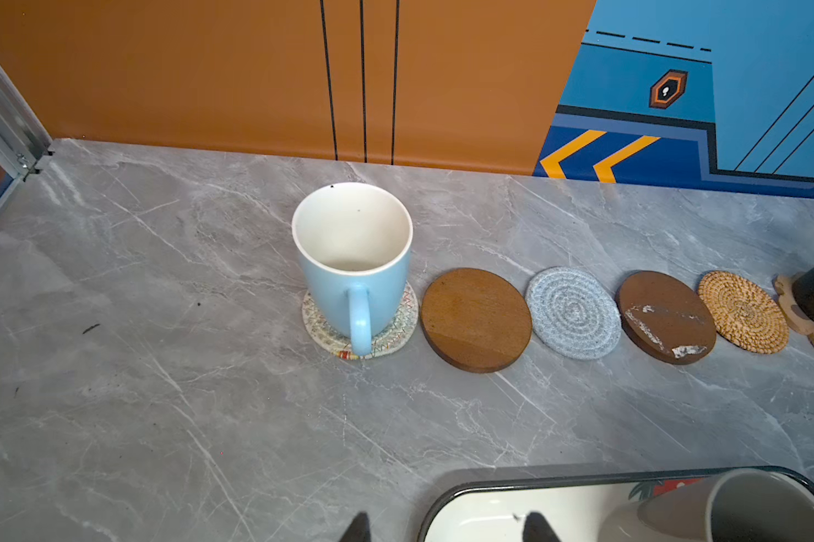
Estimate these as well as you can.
Operator: how wide would u say the brown wooden disc at (x=475, y=310) is
Robot: 10.8 cm.
Operator: Figure out whether the grey woven round at (x=570, y=304) or the light blue cup at (x=353, y=230) is nearer the camera.
Robot: The light blue cup.
Operator: Report the point-to-point distance between the light blue cup at (x=353, y=230) and the brown wooden disc at (x=475, y=310).
Robot: 13.3 cm.
